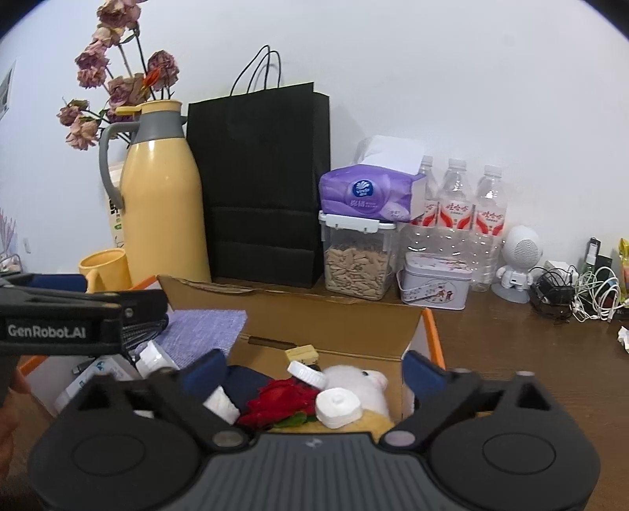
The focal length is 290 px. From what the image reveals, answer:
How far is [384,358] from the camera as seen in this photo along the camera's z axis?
0.307m

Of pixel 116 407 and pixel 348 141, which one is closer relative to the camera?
pixel 116 407

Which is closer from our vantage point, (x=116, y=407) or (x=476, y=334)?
(x=116, y=407)

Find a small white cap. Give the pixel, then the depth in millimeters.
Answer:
(306, 374), 191 millimeters

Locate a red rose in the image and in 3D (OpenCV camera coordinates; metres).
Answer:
(279, 401), at (-0.023, 0.074, 0.173)

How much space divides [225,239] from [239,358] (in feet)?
0.857

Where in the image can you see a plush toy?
(353, 383)

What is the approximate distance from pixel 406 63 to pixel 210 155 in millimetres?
389

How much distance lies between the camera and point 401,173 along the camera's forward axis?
0.367 meters

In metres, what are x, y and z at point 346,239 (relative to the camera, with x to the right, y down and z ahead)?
(0.045, -0.064, 0.421)

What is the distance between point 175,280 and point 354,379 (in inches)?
9.87

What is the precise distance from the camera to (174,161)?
0.356m

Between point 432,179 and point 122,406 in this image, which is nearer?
point 122,406

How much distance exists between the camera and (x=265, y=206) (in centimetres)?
45.8

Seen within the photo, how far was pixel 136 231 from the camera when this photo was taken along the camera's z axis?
36.3 centimetres

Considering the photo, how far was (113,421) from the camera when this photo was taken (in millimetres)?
52

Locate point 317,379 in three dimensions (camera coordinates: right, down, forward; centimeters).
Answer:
(0.1, 6.4, 18.9)

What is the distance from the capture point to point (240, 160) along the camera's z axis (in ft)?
1.450

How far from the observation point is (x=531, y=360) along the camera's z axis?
0.292 m

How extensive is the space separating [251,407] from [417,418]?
143mm
